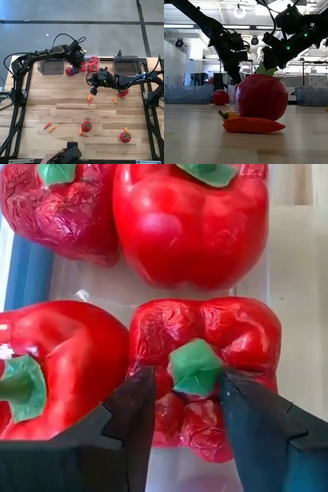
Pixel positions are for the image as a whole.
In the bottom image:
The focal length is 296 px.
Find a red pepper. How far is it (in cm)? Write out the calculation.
Location: (203, 369)
Edge pixels: (198, 456), (207, 300)
Span in pixels = √((207 − 198)² + (456 − 300)²) = 156 px
Real span ≈ 5.9 cm
Distance from the camera = focal length × real span / span in pixels = 296 × 5.9 / 156 = 11.2 cm
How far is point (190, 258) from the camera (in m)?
0.12
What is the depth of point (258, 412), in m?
0.07
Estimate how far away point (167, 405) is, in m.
0.11
